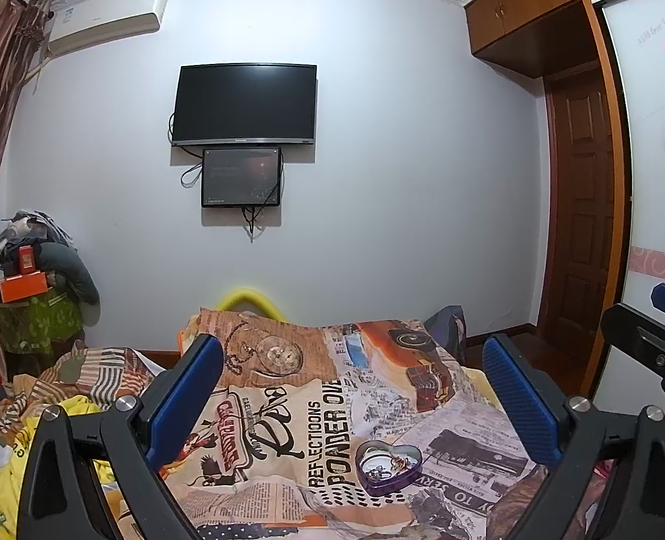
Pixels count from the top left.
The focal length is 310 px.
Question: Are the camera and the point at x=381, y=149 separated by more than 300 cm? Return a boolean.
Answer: false

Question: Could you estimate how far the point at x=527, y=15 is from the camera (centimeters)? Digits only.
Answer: 101.1

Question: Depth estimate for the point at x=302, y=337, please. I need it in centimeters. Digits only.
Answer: 100.9

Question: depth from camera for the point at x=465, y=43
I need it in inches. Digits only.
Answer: 62.0

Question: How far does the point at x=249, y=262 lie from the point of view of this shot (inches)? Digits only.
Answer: 62.1

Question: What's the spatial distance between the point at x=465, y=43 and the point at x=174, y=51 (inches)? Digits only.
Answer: 73.1

